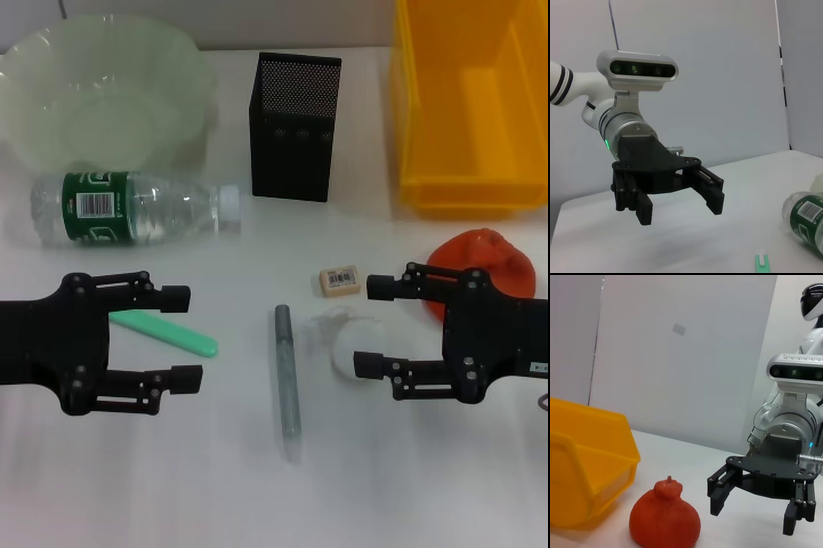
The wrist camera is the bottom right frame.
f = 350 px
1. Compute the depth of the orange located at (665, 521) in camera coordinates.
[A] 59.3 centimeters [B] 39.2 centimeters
B
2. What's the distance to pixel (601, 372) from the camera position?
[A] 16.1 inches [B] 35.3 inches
B
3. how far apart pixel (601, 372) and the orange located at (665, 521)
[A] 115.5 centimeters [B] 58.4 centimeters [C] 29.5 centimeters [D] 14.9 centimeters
B
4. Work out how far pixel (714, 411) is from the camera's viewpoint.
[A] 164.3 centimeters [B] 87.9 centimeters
B
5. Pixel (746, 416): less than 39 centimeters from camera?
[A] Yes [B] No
B
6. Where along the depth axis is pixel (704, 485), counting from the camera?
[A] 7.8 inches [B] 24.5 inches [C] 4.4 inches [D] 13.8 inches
B
